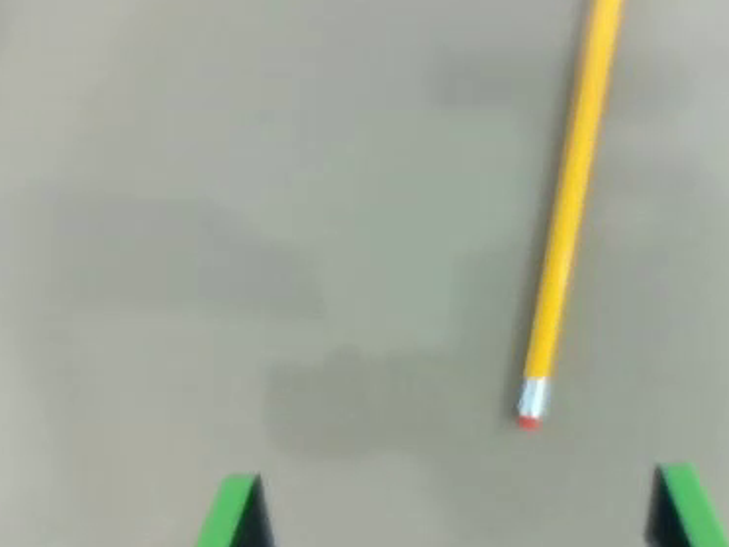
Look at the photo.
Measured from the camera, the farther of the spot at <496, 397> and the spot at <247, 514> is the spot at <496, 397>.
The distance separating the spot at <483, 114> and the spot at <328, 0> is roughly 59mm.
The camera depth at the spot at <483, 114> is 212mm.
The actual distance between the spot at <247, 514> and the spot at <508, 534> is close to 140mm.
